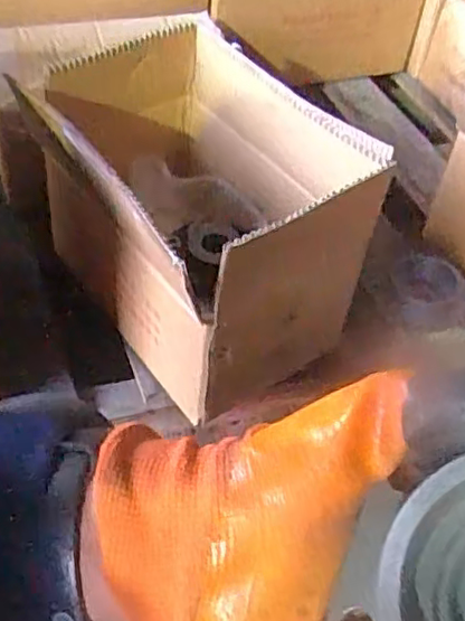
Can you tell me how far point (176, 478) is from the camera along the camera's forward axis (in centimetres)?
22.2

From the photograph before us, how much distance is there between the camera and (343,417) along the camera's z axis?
21.4 centimetres

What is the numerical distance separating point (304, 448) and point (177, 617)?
2.53 inches

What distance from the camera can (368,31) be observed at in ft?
3.813

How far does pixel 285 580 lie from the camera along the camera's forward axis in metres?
0.211

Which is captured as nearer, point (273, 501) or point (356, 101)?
point (273, 501)

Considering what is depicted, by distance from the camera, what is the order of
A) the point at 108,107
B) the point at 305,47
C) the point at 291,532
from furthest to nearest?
1. the point at 305,47
2. the point at 108,107
3. the point at 291,532

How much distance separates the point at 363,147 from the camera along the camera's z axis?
25.11 inches

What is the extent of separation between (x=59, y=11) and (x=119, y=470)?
35.39 inches

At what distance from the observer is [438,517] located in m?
0.214

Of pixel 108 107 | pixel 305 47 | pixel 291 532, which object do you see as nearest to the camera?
pixel 291 532

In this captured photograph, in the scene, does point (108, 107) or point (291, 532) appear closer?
point (291, 532)

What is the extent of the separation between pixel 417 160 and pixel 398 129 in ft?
0.239

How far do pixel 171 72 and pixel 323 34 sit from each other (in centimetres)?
42.8

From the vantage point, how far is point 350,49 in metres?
1.186

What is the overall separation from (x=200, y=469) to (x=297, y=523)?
0.035 m

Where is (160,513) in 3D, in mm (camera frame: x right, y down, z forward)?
(-23, 63, 217)

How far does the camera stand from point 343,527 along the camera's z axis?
212 mm

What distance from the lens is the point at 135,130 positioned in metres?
0.845

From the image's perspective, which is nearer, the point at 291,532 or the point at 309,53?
the point at 291,532

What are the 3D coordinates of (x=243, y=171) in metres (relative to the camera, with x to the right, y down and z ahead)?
(0.013, -0.174, 0.873)

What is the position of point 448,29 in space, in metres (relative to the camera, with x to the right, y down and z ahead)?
(0.342, -0.446, 1.119)

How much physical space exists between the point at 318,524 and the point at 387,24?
111.9 cm
